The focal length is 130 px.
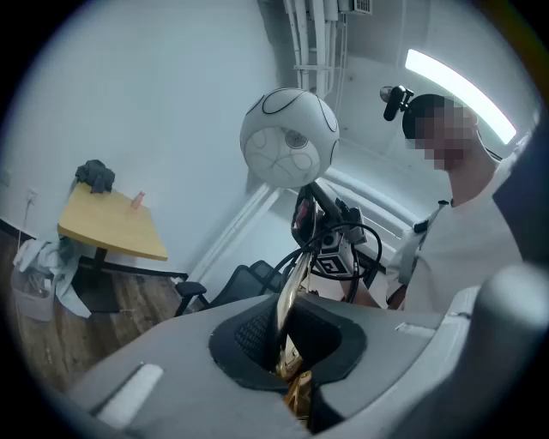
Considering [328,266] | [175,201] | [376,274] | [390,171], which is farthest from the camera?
[390,171]

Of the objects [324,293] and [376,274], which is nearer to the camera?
[376,274]

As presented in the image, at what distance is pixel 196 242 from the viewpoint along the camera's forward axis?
59.30 inches

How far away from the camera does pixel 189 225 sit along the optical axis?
4.295ft

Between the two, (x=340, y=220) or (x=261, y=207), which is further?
(x=261, y=207)

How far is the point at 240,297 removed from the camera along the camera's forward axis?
0.914 m

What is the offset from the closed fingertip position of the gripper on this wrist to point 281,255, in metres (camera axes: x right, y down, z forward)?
(0.060, 0.358, 1.323)

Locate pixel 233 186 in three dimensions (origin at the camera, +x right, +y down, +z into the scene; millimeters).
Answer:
(-544, -432, 1601)

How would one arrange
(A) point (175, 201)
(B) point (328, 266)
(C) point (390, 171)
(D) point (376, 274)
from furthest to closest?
1. (C) point (390, 171)
2. (D) point (376, 274)
3. (A) point (175, 201)
4. (B) point (328, 266)

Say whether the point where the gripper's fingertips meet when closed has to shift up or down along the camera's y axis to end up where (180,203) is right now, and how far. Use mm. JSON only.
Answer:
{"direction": "up", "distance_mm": 213}

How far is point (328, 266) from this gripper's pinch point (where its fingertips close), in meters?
0.134

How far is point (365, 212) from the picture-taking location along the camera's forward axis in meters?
1.200

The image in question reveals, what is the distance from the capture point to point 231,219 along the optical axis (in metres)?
1.839

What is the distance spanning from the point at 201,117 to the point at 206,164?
434 millimetres

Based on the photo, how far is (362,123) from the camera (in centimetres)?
147.8

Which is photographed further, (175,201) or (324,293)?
(324,293)

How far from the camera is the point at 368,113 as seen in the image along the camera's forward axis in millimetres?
1294

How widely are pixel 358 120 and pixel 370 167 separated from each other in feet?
2.493

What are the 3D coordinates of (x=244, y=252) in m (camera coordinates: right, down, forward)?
(-0.359, 0.382, 1.457)

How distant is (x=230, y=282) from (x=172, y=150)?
3.880ft

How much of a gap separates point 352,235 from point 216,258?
56.88 inches

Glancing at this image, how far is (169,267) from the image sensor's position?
128.4 centimetres

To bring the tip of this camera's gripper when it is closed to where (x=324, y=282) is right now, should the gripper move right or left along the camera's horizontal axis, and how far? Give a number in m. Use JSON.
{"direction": "right", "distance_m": 0.686}

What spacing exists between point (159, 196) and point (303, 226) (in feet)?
4.160

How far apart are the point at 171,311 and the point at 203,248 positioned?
35.84 inches

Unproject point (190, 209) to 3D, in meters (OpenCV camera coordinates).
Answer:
(-0.906, -0.108, 1.236)

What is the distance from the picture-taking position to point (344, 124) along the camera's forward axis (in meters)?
1.672
